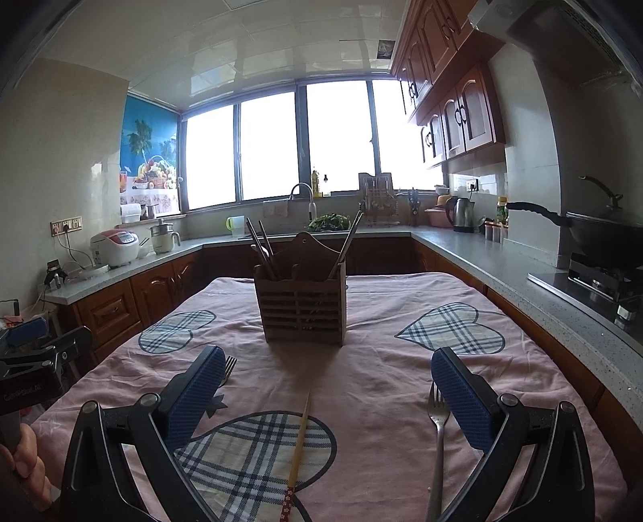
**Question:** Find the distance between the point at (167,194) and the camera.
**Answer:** About 1.99 meters

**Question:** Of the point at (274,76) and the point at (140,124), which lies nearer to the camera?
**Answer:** The point at (140,124)

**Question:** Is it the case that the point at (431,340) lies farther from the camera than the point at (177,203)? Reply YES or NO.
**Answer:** NO

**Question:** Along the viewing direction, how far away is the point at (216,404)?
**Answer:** About 0.26 meters

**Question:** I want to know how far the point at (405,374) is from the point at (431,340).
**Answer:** About 0.10 meters

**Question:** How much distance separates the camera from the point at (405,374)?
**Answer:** About 0.31 meters

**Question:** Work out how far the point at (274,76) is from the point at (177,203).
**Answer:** About 1.61 meters

